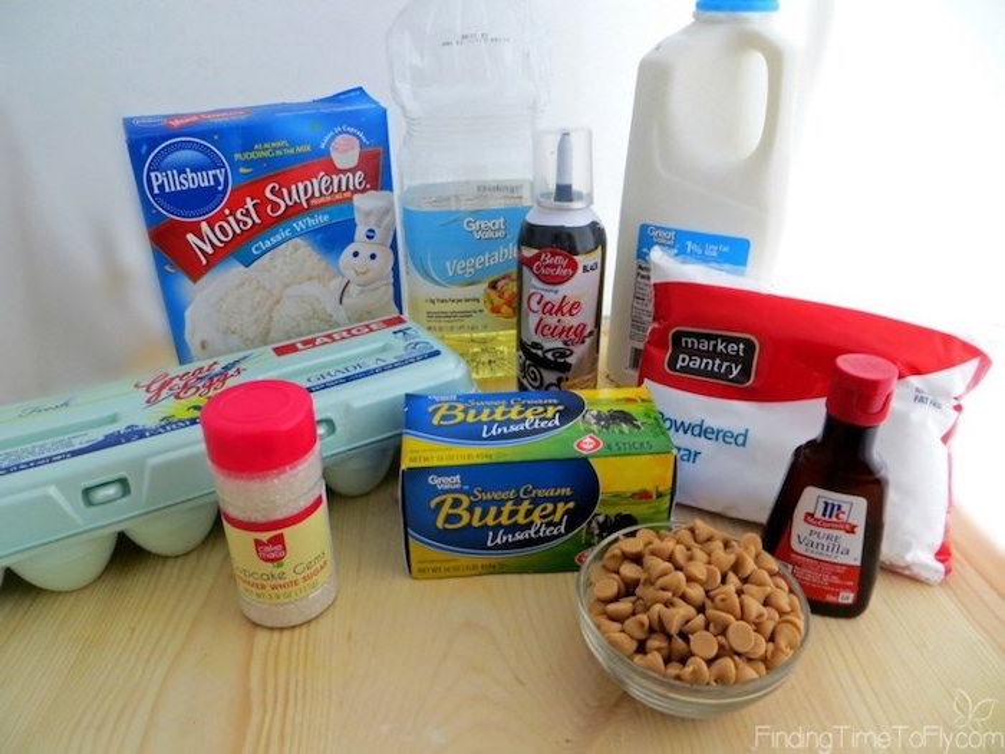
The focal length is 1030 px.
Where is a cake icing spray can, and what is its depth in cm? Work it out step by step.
Position in the image: (560, 269)
Edge pixels: (557, 387), (566, 128)
Size in the image = sqrt((566 - 557)**2 + (387 - 128)**2) = 259 px
Real size ~ 14.5 cm
Distance = focal length * real size / size in the image = 1030 * 14.5 / 259 = 57.7 cm
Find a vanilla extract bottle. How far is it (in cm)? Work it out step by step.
Position in the image: (837, 494)
Edge pixels: (817, 612), (863, 354)
Size in the image = sqrt((863 - 817)**2 + (612 - 354)**2) = 262 px
Real size ~ 12.1 cm
Distance = focal length * real size / size in the image = 1030 * 12.1 / 262 = 47.6 cm
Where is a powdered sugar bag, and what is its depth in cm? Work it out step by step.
Position in the image: (780, 394)
Edge pixels: (651, 331), (949, 468)
Size in the image = sqrt((949 - 651)**2 + (468 - 331)**2) = 328 px
Real size ~ 16.7 cm
Distance = focal length * real size / size in the image = 1030 * 16.7 / 328 = 52.4 cm
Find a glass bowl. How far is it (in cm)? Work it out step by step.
Position in the image: (668, 685)
Edge pixels: (579, 616), (777, 688)
Size in the image = sqrt((777 - 579)**2 + (688 - 616)**2) = 211 px
Real size ~ 8.7 cm
Distance = focal length * real size / size in the image = 1030 * 8.7 / 211 = 42.5 cm
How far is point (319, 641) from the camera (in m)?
0.48
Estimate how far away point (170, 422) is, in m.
0.52
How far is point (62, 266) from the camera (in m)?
0.66
